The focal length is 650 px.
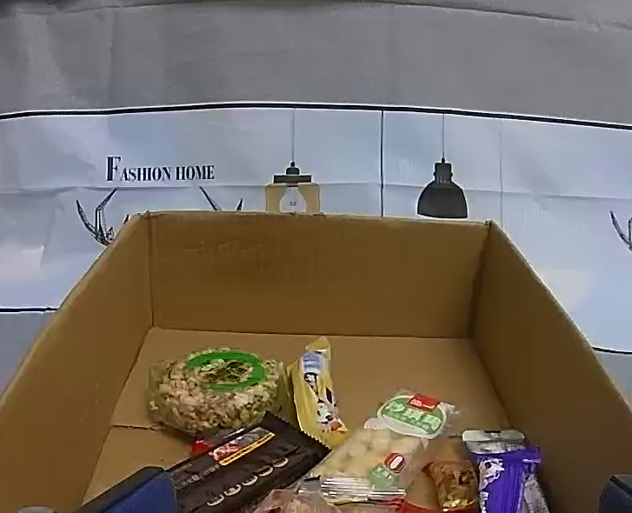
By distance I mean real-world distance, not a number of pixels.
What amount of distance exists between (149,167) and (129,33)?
0.535ft

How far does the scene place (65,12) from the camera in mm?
709

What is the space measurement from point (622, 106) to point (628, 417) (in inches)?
22.88

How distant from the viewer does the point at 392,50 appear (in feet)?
2.362

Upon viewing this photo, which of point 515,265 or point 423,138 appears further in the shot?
point 423,138

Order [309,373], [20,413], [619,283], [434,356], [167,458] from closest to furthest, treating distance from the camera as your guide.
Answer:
[20,413] < [167,458] < [309,373] < [434,356] < [619,283]

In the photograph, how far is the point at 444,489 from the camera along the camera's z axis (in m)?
0.338

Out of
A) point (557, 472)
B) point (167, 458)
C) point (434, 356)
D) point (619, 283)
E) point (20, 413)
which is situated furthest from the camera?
point (619, 283)

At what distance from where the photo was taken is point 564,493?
0.315 m

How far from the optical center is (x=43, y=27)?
0.708 metres

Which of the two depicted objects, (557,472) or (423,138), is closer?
(557,472)

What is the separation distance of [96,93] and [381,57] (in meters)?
0.334

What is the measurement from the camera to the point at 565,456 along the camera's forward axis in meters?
0.324

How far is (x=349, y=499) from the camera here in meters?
0.295

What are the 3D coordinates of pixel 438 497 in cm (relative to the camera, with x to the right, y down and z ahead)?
(6.7, 13.4, 34.1)

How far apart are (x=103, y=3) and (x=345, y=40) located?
29.4 centimetres

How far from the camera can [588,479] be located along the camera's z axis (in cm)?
29.0

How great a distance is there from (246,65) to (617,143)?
449 millimetres

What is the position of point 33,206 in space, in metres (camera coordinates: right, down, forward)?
(-0.339, -0.065, 0.728)

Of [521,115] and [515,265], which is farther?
[521,115]

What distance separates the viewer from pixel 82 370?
36.9 cm

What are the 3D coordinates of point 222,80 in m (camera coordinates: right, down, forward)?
(-0.110, -0.203, 0.727)

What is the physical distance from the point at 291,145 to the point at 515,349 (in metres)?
0.393
